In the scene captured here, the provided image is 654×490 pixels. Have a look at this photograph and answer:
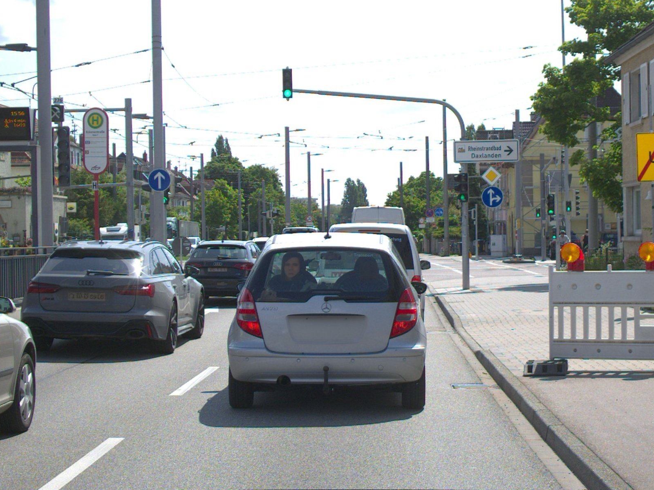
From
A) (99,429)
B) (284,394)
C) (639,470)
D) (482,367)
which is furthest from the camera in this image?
(482,367)

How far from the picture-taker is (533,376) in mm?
14661

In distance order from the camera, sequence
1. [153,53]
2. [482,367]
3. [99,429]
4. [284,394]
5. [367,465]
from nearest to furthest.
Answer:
[367,465]
[99,429]
[284,394]
[482,367]
[153,53]

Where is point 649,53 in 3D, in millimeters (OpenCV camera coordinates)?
(8086, -4769, 34979)

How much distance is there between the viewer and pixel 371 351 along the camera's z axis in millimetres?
11801

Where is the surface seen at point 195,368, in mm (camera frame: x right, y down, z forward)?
(-1552, 1451, 16580)

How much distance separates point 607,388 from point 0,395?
6.03 meters

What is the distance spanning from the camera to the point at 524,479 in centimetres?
907

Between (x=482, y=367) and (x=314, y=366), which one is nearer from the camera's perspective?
(x=314, y=366)

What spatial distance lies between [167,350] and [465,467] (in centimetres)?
893

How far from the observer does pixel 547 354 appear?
1730cm

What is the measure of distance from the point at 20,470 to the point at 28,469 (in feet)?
0.54

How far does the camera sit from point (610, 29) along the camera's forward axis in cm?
4167

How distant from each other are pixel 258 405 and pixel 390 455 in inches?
98.2

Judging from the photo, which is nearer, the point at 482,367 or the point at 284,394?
the point at 284,394

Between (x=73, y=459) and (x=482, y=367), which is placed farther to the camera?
(x=482, y=367)

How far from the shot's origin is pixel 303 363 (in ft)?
38.4

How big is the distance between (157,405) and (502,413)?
3.16 m

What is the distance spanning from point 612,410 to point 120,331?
24.8 ft

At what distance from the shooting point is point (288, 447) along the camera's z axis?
10.3 metres

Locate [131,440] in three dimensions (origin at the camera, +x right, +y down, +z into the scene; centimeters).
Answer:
(-148, 147, 1059)

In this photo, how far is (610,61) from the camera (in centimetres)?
4206

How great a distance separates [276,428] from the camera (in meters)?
11.4
